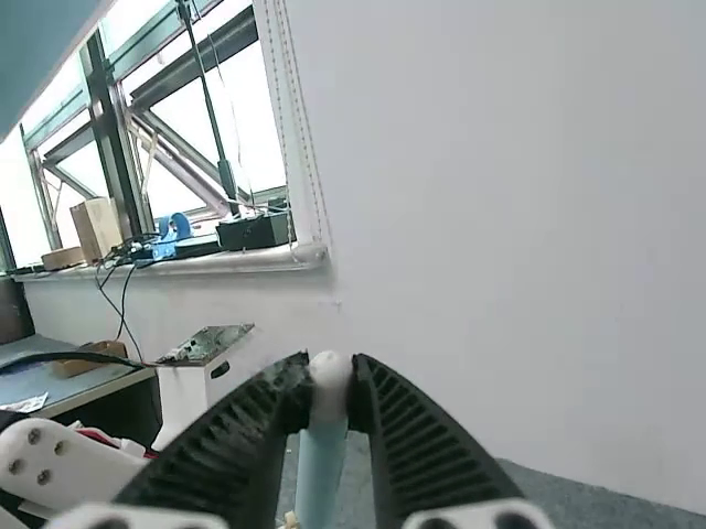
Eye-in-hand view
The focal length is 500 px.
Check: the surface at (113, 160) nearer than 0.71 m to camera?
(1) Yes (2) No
2
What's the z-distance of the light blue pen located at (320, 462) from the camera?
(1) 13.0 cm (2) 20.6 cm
1
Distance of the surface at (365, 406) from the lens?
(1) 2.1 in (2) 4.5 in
2
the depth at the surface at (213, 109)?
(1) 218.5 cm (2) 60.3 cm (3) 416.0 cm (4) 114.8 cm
4
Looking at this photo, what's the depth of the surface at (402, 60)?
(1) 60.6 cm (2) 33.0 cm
1
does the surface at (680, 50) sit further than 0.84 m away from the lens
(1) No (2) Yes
1
